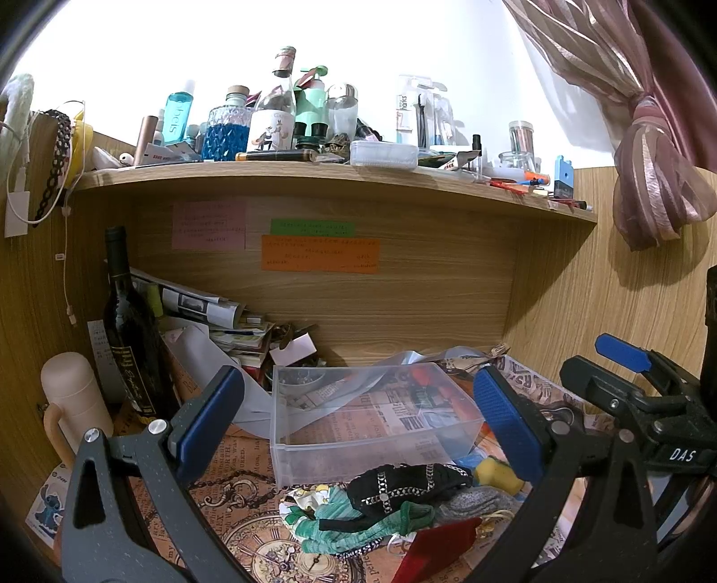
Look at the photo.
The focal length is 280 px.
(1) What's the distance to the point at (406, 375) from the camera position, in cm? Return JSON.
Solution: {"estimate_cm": 44.5}
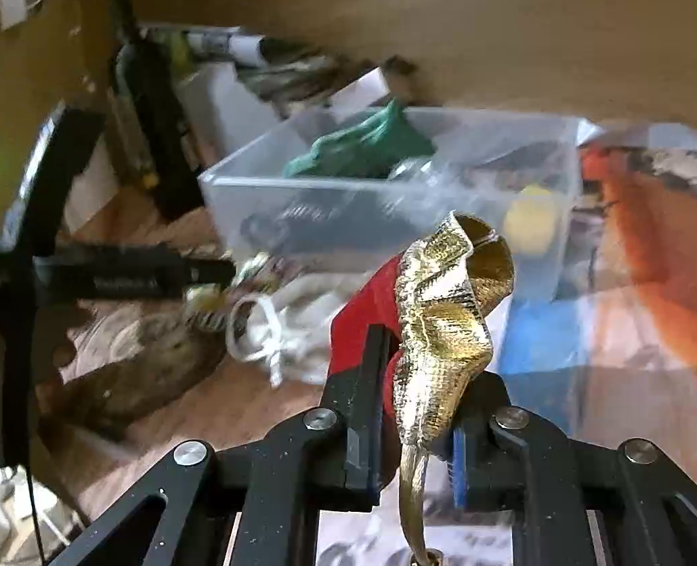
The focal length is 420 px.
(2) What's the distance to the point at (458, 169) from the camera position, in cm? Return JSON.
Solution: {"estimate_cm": 38.6}
